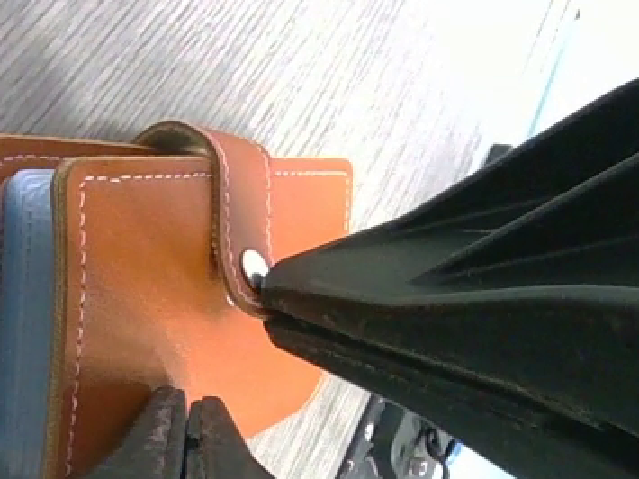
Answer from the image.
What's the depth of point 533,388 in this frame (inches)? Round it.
4 inches

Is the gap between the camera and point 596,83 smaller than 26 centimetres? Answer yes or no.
no

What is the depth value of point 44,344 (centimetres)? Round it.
12 centimetres

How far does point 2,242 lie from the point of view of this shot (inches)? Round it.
5 inches

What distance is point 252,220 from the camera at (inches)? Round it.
6 inches

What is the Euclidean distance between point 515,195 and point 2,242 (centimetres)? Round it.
9 centimetres

